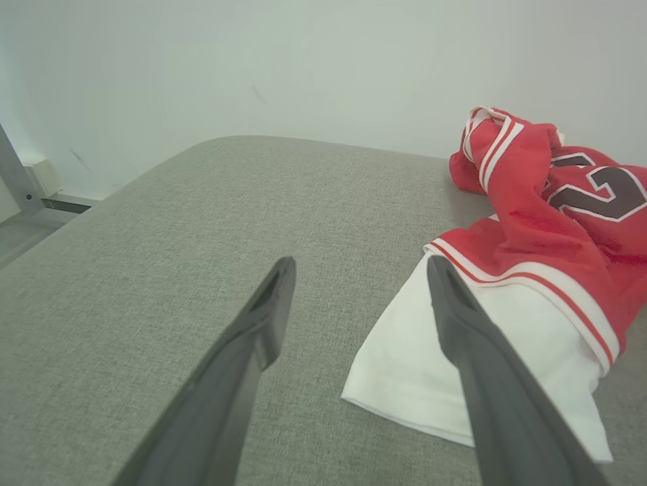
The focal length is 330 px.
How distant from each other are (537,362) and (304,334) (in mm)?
130

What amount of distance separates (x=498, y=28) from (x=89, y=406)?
646 mm

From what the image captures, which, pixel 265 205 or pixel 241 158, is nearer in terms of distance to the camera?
pixel 265 205

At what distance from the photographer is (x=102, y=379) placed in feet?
0.594

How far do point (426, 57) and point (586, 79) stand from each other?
0.260 m

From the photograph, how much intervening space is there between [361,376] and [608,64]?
622 mm

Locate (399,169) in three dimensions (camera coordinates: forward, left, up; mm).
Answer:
(380, -91, 86)

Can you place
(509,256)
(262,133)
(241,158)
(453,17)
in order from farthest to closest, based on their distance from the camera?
1. (262,133)
2. (453,17)
3. (241,158)
4. (509,256)

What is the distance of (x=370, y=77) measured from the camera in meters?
0.564

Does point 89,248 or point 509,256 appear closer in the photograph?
point 509,256

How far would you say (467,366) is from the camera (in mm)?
71

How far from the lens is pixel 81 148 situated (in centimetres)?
79.7

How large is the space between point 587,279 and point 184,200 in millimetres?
329

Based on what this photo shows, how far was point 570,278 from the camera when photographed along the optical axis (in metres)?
0.163

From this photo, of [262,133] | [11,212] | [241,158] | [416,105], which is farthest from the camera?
[11,212]

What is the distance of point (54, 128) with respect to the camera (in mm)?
787

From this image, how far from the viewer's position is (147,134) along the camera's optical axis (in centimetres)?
73.3

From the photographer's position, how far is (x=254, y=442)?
154 millimetres

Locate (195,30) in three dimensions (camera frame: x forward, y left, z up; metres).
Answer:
(0.599, 0.224, 0.373)

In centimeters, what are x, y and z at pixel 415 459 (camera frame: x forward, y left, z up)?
(14.4, -4.3, -10.3)

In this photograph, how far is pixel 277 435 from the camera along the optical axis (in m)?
0.157

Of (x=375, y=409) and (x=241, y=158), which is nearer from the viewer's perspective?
(x=375, y=409)

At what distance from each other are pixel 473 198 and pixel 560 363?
196 millimetres
